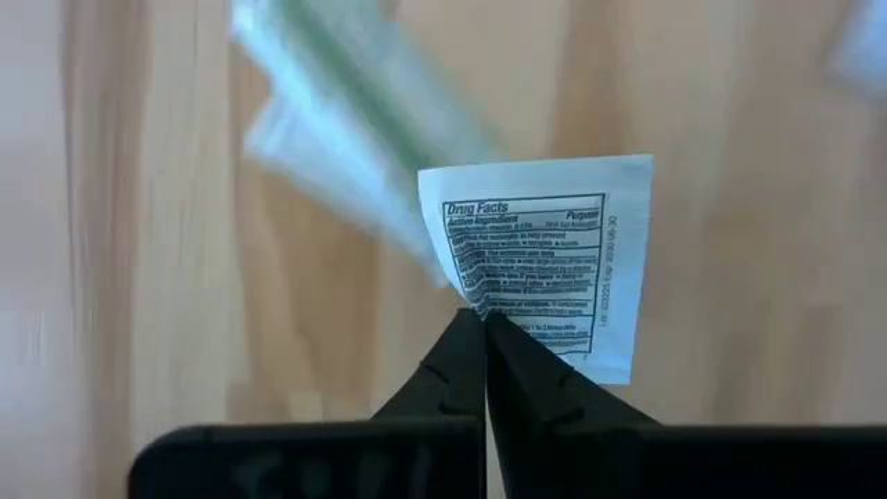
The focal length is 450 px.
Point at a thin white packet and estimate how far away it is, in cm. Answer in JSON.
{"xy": [537, 223], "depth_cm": 9.8}
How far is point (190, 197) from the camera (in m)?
0.122
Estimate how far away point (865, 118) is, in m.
0.119
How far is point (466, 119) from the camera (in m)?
0.118
